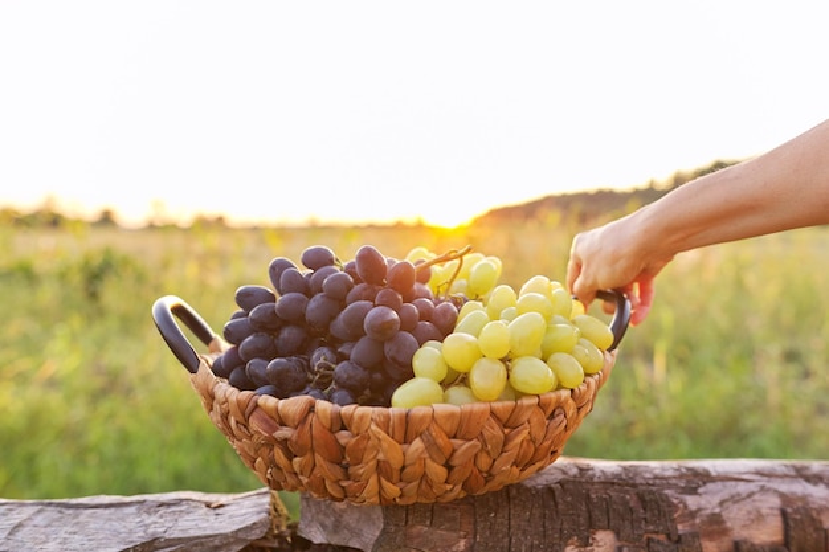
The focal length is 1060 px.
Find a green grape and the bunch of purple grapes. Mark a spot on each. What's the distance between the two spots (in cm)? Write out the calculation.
Green grape: at (417, 393), depth ≈ 73.1 cm
Bunch of purple grapes: at (334, 327), depth ≈ 77.4 cm
Gap across the image ≈ 7.5 cm
Depth gap = 77.4 − 73.1 = 4.3 cm
Total distance = √(gap across the image² + depth gap²) = √(7.5² + 4.3²) = 8.6 cm
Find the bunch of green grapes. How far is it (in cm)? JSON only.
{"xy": [506, 342], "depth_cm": 74.9}
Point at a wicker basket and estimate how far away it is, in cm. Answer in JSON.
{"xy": [383, 432], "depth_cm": 70.7}
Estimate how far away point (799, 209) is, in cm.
81.4
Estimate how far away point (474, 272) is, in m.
0.910
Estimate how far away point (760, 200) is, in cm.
82.6
